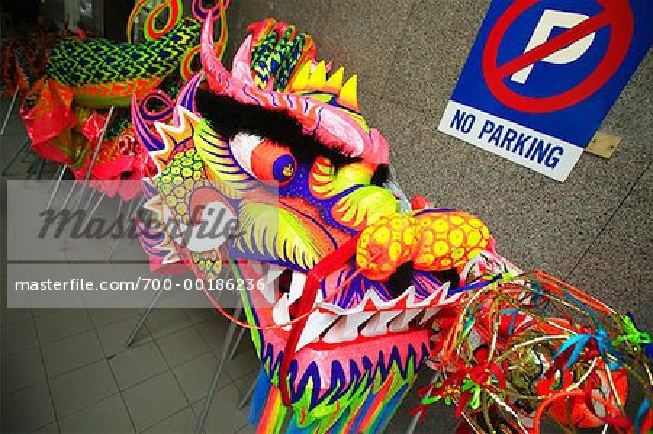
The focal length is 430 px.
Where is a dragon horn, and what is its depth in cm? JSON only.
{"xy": [212, 61], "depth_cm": 115.5}
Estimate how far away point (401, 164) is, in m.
1.523
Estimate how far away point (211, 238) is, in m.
1.203
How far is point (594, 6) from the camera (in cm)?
108.0
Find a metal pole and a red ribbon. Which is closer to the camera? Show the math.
Metal pole: at (96, 153), depth ≈ 203.7 cm
Red ribbon: at (309, 304), depth ≈ 90.0 cm
Depths: 90.0 < 203.7
Answer: red ribbon
